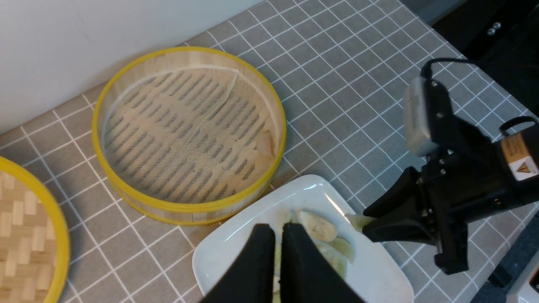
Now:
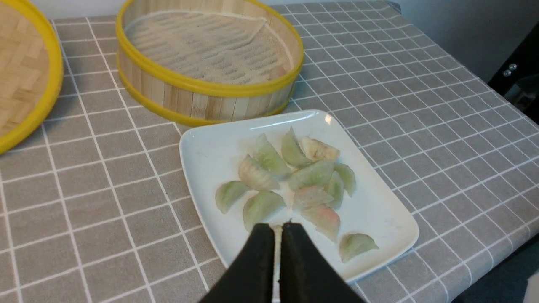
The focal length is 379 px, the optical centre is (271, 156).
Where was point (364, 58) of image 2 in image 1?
[343, 66]
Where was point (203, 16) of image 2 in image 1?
[173, 79]
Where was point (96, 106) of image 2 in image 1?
[103, 232]
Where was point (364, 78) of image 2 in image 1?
[346, 97]
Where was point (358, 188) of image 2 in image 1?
[357, 252]
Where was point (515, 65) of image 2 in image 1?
[499, 24]
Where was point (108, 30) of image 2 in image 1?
[82, 122]
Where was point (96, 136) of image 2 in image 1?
[115, 270]
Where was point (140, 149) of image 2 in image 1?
[158, 270]
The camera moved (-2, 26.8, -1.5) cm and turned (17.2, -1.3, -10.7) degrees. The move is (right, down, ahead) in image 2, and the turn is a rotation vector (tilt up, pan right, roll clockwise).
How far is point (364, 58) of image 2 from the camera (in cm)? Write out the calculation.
Match in image 1: (343, 66)
Lens distortion: small
With the camera's turn undone = (343, 66) rotated by (-17.2, 1.3, 10.7) degrees = (355, 196)
Parallax in y = 196 - 58 = 138 px
Pixels from centre = 196 - 156 = 40 px
Depth = (focal length * move down - pixels from centre * move ahead) / parallax = (379 * 26.8 - 40 * (-1.5)) / 138 = (10157.2 - (-60)) / 138 = 10217.2 / 138 = 74.0 cm
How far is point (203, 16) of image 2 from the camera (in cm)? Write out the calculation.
Match in image 1: (173, 79)
Lens distortion: small
With the camera's turn undone = (173, 79) rotated by (-17.2, 1.3, 10.7) degrees = (189, 178)
Parallax in y = 178 - 16 = 162 px
Pixels from centre = 178 - 156 = 22 px
Depth = (focal length * move down - pixels from centre * move ahead) / parallax = (379 * 26.8 - 22 * (-1.5)) / 162 = (10157.2 - (-33)) / 162 = 10190.2 / 162 = 62.9 cm
